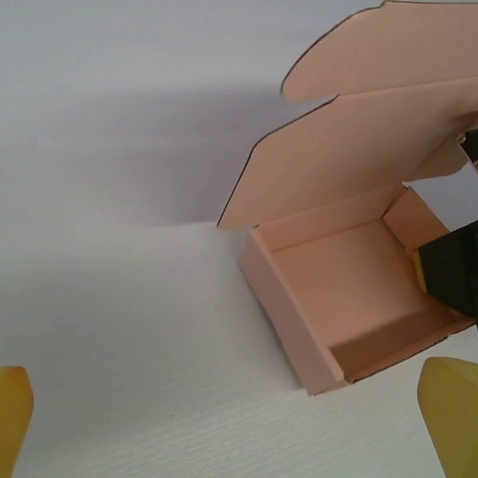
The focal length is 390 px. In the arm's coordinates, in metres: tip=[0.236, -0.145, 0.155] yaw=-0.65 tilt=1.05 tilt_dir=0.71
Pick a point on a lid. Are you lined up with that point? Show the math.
Lid: pixel (363, 150)
Going straight down, the gripper lands at: (126, 435)
Error right in the image ≈ 0.102 m
Error up in the image ≈ 0.140 m
Image right, in the arm's axes = (cos(yaw), sin(yaw)) = (cos(-0.65), sin(-0.65)) = (0.796, -0.605)
Image up, in the arm's axes = (-sin(yaw), cos(yaw)) = (0.605, 0.796)
Move = error right × image right + error up × image up = 0.102 × (0.796, -0.605) + 0.140 × (0.605, 0.796) = (0.166, 0.050) m
Target = tip + move = (0.236, -0.145) + (0.166, 0.050) = (0.402, -0.095) m
Length of the move = √(0.166² + 0.050²) = 0.173 m
Lined up (within 0.02 m)? 0.173 ≥ 0.02, so no
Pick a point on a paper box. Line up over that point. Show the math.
Paper box: pixel (348, 289)
Going straight down, the gripper lands at: (126, 435)
Error right in the image ≈ 0.155 m
Error up in the image ≈ 0.105 m
Image right, in the arm's axes = (cos(yaw), sin(yaw)) = (cos(-0.65), sin(-0.65)) = (0.796, -0.605)
Image up, in the arm's axes = (-sin(yaw), cos(yaw)) = (0.605, 0.796)
Move = error right × image right + error up × image up = 0.155 × (0.796, -0.605) + 0.105 × (0.605, 0.796) = (0.187, -0.010) m
Target = tip + move = (0.236, -0.145) + (0.187, -0.010) = (0.423, -0.155) m
Length of the move = √(0.187² + (-0.010)²) = 0.187 m
Lined up before moving (within 0.02 m)? 0.187 ≥ 0.02, so no
